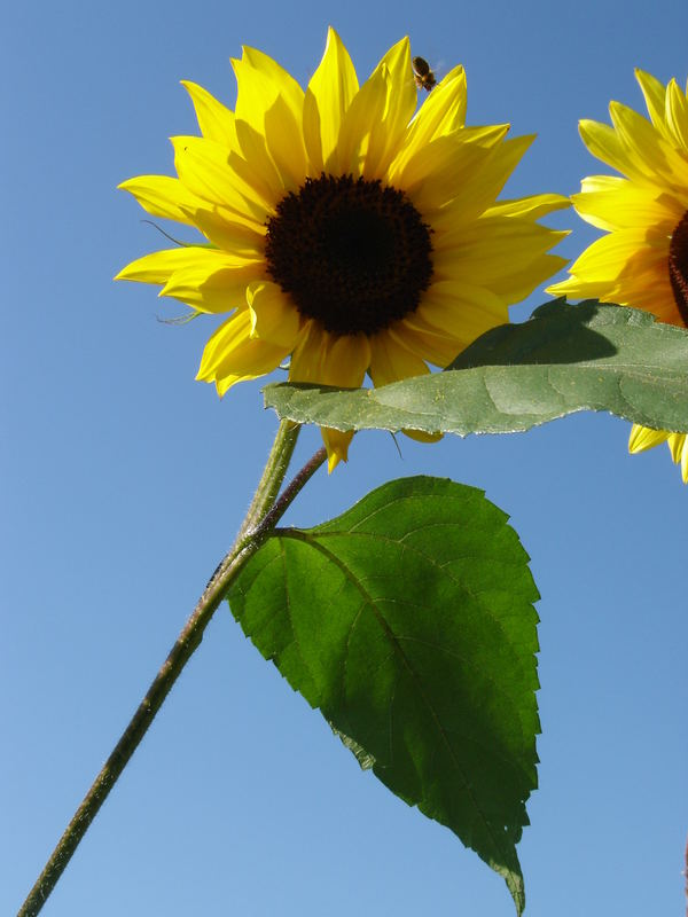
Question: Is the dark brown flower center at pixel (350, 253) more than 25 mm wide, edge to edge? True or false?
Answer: True.

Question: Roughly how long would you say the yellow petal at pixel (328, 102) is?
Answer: Approximately 47 mm.

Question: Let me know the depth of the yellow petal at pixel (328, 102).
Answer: Approximately 544 mm.

